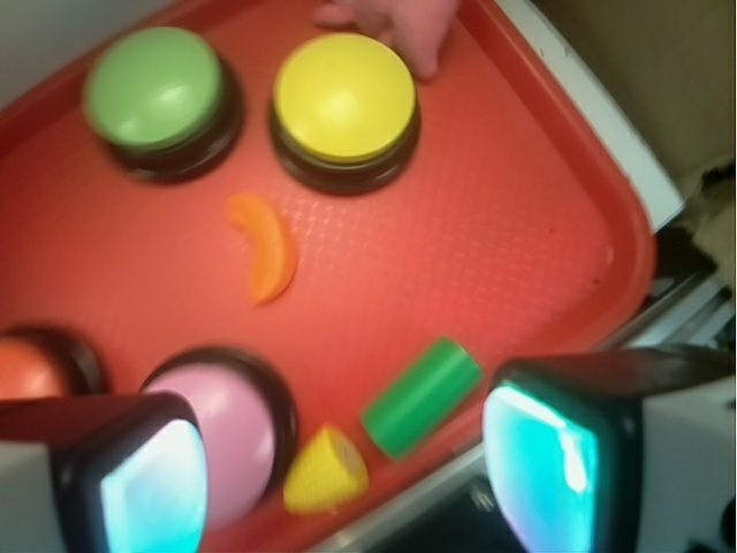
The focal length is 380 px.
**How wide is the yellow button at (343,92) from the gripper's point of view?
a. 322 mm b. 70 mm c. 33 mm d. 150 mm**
b

